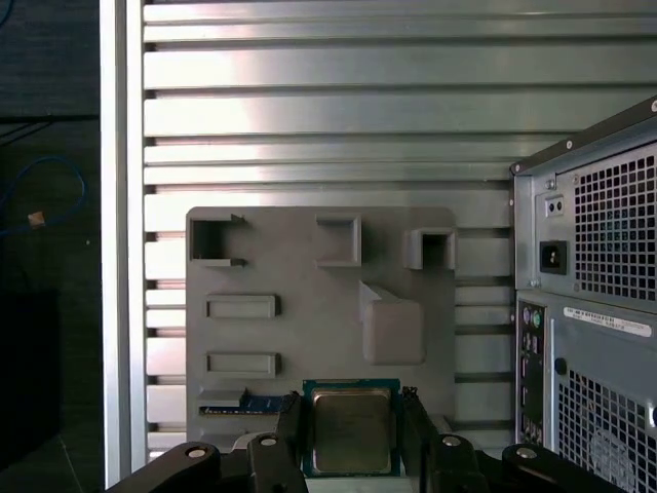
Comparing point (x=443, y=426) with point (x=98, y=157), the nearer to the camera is point (x=443, y=426).
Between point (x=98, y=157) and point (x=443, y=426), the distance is 125 centimeters.
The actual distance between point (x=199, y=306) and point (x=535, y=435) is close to 27 centimeters.
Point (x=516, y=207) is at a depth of 32 centimeters.
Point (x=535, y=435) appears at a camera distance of 29 centimeters.
